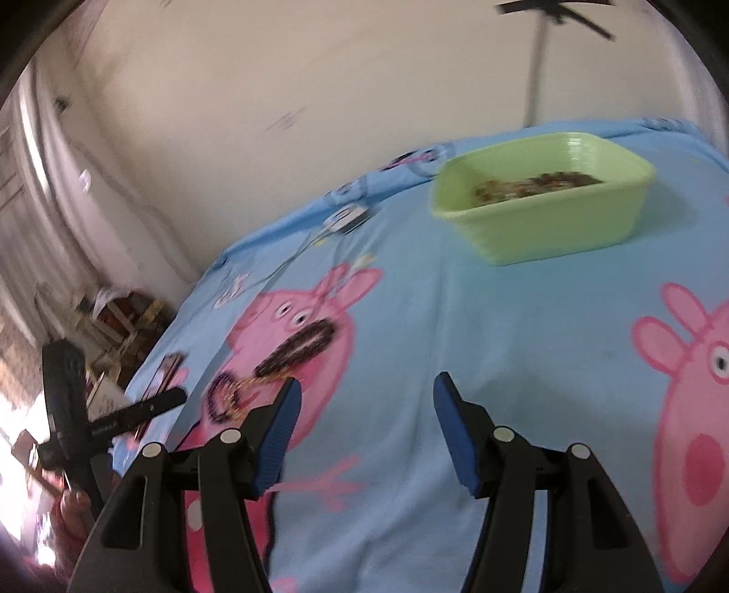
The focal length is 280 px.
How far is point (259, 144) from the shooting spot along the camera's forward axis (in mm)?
455

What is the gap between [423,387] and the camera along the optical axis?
0.146 m

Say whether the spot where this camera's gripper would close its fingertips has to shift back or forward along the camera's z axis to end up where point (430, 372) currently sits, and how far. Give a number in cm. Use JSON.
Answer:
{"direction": "forward", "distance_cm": 2.3}

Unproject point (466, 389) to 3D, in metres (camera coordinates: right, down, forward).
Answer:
(0.050, 0.039, 0.132)

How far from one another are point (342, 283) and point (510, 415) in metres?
0.207

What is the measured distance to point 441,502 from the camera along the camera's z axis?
9.6 cm

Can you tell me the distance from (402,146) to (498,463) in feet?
1.516

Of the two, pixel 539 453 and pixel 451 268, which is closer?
pixel 539 453

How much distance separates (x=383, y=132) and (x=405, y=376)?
0.406m

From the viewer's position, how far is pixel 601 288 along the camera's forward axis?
0.123m

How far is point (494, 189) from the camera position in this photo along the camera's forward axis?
0.832ft

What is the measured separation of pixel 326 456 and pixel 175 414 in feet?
0.795

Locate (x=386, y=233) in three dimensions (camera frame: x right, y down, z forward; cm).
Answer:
(2.3, -9.2, 32.0)

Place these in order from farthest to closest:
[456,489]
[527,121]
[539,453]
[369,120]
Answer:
[369,120]
[527,121]
[456,489]
[539,453]

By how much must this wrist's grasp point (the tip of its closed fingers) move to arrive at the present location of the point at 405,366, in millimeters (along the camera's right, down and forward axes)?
(22, -4, 34)

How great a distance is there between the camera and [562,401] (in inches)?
3.91

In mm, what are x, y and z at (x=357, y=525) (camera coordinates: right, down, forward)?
(-4, 99, 103)

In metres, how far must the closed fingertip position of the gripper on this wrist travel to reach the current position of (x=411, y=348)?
0.053

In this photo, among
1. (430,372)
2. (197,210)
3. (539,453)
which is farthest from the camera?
(197,210)

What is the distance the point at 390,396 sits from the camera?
0.153 m

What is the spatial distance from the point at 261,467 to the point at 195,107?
0.685 meters

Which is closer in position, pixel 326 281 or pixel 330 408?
pixel 330 408

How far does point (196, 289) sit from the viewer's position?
0.687 meters

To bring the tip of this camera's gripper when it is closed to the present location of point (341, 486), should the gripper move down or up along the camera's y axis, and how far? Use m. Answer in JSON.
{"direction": "down", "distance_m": 0.053}

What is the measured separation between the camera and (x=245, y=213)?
1.932 ft

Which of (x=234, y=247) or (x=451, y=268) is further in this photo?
(x=234, y=247)

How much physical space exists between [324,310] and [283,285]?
0.427 ft
